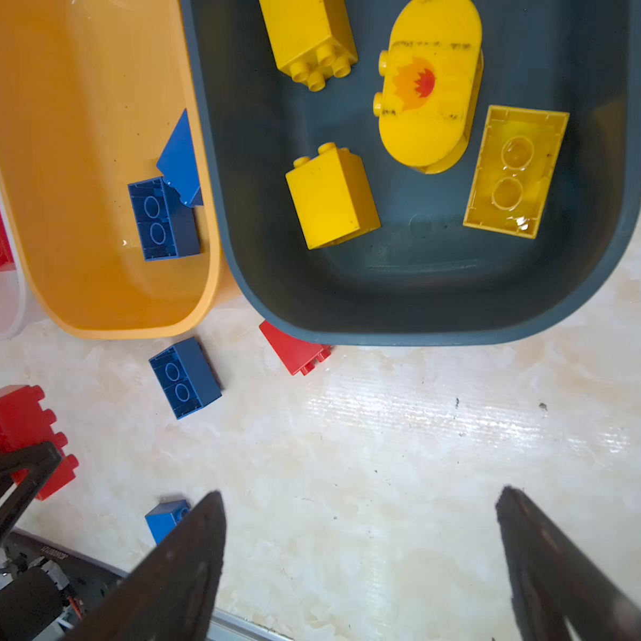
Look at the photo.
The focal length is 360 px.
To shrink the gap between the red lego seen at (x=16, y=421) and the blue brick seen at (x=166, y=223), which way in the picture should the red lego seen at (x=16, y=421) be slid, left or right? right
If a robot sorting these two by position mixed up its rule and ordered them left-to-right instead of right-to-left, which comes first, the blue brick seen at (x=166, y=223) or the red lego seen at (x=16, y=421)? the red lego
If this picture were projected onto a translucent screen, which side would the yellow tub seen at (x=80, y=78) be on for someone watching from behind it: left or right? right
